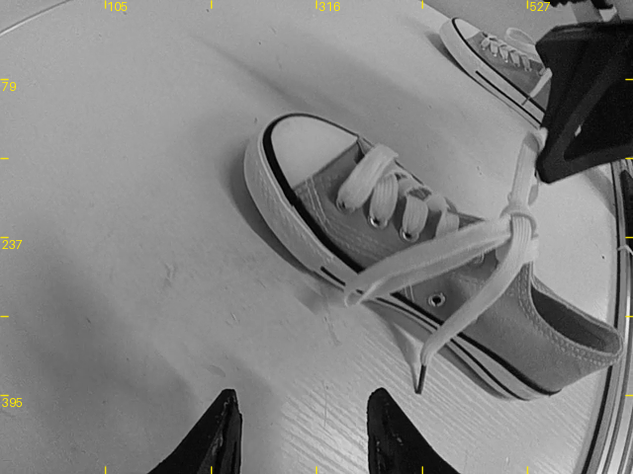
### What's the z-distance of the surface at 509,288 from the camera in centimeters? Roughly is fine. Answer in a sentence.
The surface at 509,288 has a depth from the camera of 14 cm.

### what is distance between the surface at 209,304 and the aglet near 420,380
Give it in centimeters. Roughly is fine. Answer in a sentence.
The surface at 209,304 and the aglet near 420,380 are 12 cm apart.

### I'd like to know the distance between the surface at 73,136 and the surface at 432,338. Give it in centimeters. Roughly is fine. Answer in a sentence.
distance from the surface at 73,136 to the surface at 432,338 is roughly 26 cm

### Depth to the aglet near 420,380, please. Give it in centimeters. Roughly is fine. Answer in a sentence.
The aglet near 420,380 sits 17 cm from the camera.

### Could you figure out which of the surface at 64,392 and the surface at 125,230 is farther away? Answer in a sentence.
Of the surface at 64,392 and the surface at 125,230, the camera is farther from the surface at 125,230.

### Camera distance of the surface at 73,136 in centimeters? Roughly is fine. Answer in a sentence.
The estimated depth of the surface at 73,136 from the camera is 19 cm.

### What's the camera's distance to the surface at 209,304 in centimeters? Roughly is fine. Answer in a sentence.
The estimated depth of the surface at 209,304 from the camera is 16 cm.

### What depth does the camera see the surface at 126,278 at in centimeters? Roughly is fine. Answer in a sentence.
The surface at 126,278 is at a depth of 16 cm.

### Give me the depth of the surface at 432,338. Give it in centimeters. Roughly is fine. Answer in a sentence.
In camera coordinates, the surface at 432,338 has a depth of 16 cm.

